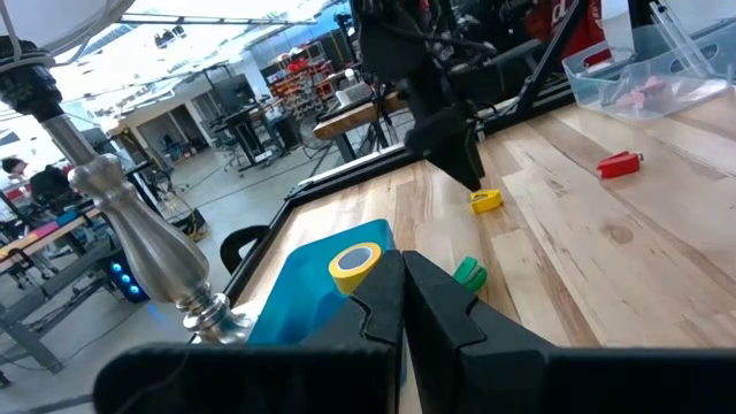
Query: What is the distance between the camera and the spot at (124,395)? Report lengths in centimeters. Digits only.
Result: 3.6
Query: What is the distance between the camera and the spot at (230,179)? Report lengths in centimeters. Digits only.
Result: 515.7
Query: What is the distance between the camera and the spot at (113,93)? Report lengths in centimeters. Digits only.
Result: 442.5
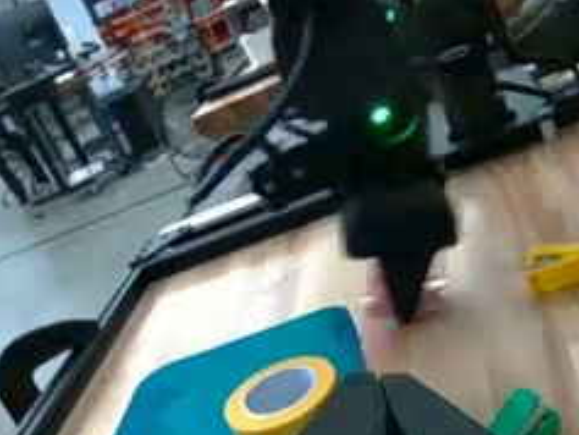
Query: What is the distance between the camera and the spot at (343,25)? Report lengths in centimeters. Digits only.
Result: 38.6
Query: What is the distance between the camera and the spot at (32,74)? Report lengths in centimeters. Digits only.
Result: 512.7
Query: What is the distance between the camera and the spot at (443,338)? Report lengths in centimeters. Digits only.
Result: 45.3
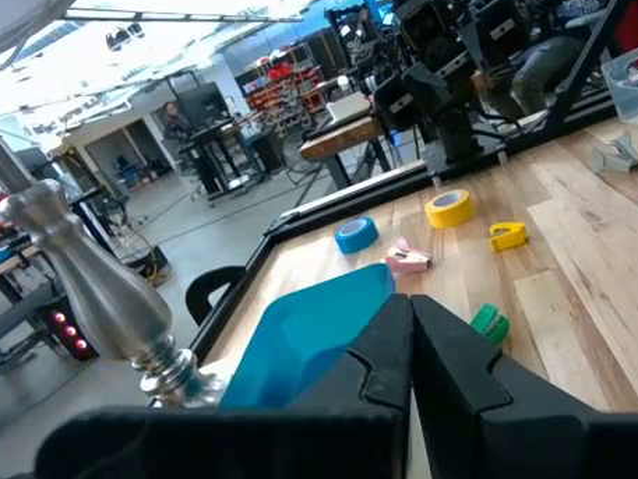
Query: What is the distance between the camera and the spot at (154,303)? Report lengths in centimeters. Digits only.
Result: 38.3
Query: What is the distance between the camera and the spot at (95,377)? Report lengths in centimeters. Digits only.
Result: 322.0
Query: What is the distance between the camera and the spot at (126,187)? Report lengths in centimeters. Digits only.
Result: 526.9
